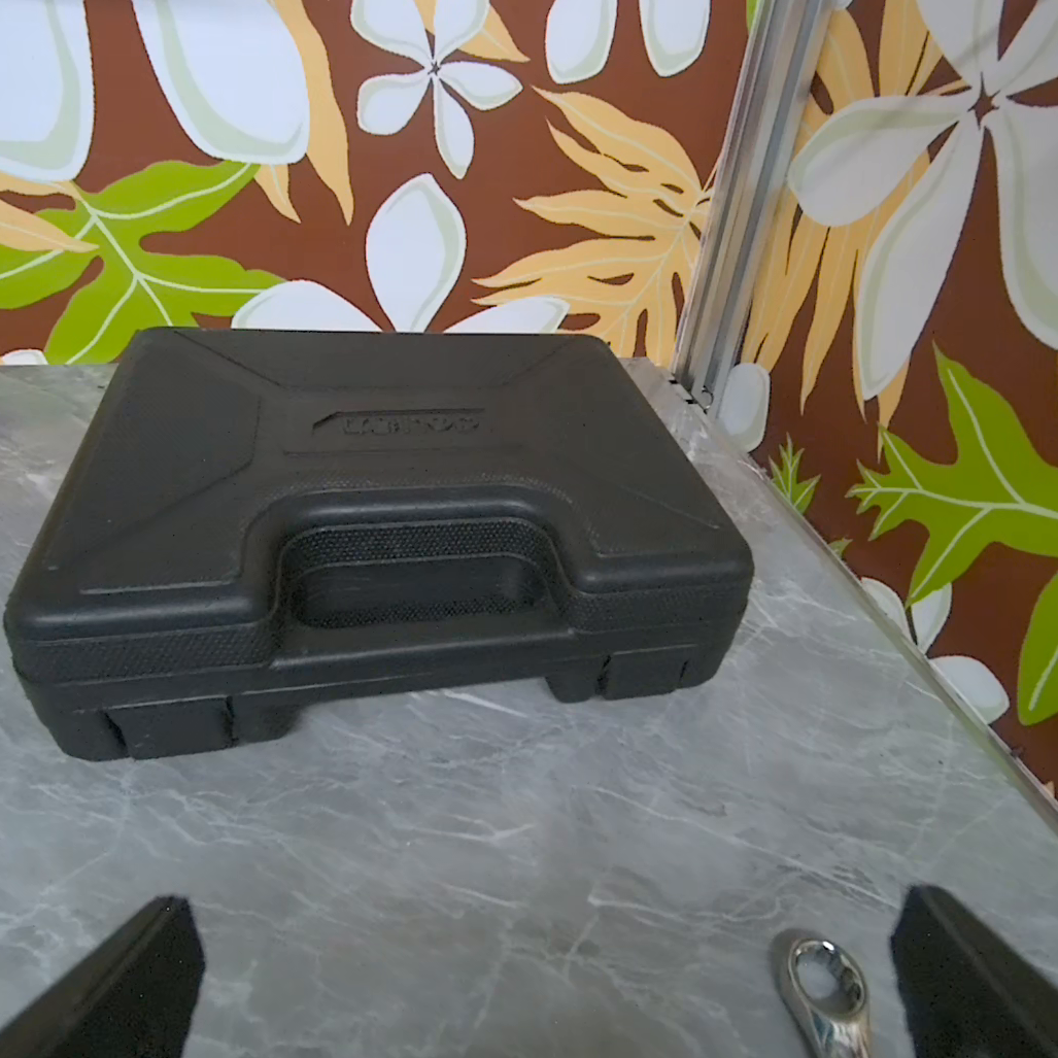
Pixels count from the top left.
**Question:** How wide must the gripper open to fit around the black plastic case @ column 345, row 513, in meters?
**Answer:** about 0.223 meters

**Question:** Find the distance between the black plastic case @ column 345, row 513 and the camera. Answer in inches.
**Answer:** about 9.3 inches

